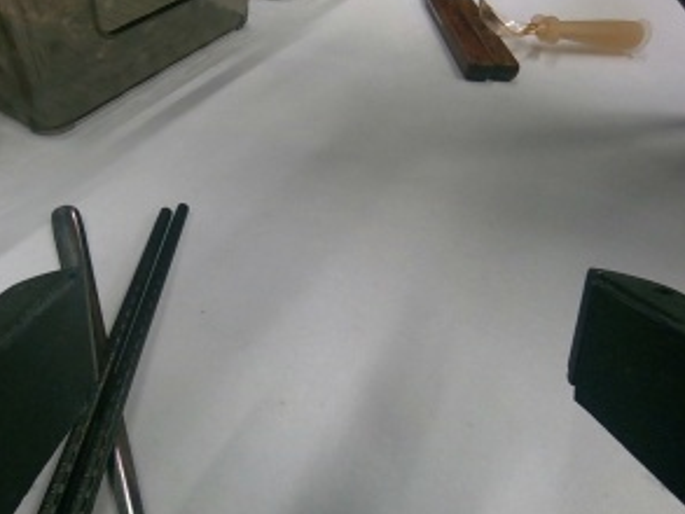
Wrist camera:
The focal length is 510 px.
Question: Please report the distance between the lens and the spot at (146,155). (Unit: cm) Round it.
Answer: About 20 cm from the camera.

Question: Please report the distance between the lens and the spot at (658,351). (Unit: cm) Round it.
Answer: About 7 cm from the camera.

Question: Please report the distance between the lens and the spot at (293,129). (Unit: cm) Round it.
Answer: About 23 cm from the camera.

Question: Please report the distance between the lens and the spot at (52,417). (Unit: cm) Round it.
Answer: About 7 cm from the camera.

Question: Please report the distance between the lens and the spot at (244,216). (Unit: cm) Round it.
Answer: About 19 cm from the camera.

